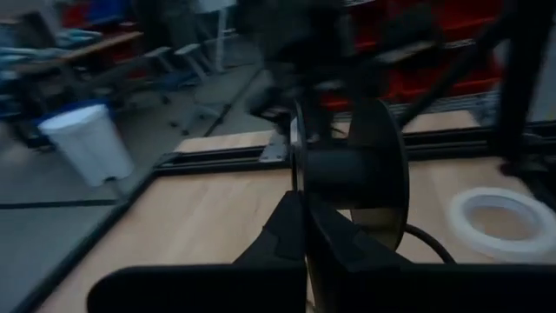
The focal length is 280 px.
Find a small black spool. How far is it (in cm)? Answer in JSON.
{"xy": [354, 173], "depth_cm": 13.0}
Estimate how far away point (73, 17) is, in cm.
405.8
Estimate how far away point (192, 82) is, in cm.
289.8
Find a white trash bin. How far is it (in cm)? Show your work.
Location: (80, 129)
Edges: (70, 112), (103, 182)
Size in the image = sqrt((103 - 70)^2 + (182 - 112)^2) = 77 px
True size: about 63.3 cm
Depth = focal length * true size / size in the image = 280 * 63.3 / 77 = 230.2 cm
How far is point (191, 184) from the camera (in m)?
0.642
